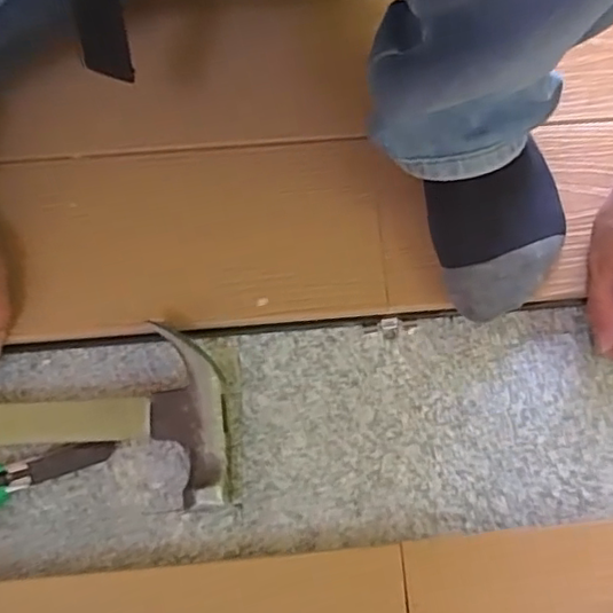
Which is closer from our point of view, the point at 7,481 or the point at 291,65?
the point at 7,481

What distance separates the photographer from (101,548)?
0.433 meters

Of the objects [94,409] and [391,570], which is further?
[94,409]

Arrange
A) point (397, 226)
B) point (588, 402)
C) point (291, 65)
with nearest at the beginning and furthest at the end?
point (588, 402) < point (397, 226) < point (291, 65)

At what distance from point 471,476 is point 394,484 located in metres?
0.052

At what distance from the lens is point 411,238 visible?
48.5 cm

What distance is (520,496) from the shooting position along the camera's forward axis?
0.417 meters

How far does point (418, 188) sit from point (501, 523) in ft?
0.827

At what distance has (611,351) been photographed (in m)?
0.423

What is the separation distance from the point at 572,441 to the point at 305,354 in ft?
0.649

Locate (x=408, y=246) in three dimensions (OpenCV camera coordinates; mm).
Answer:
(77, -42, 483)

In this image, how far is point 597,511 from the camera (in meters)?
0.404

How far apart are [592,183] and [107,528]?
42.3 centimetres

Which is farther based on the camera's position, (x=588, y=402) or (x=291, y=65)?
(x=291, y=65)

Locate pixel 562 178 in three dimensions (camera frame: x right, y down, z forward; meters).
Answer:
(0.199, -0.098, 0.496)

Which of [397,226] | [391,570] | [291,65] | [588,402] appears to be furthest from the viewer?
[291,65]

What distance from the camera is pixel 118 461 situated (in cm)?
45.9

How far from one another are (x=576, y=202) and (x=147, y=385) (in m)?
0.344

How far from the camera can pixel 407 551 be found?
39.4 centimetres

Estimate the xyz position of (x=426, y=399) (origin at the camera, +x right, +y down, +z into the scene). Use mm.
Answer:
(87, 67, 457)

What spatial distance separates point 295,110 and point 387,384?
28.7 centimetres

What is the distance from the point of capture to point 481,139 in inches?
16.99

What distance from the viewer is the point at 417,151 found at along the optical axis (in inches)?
17.63
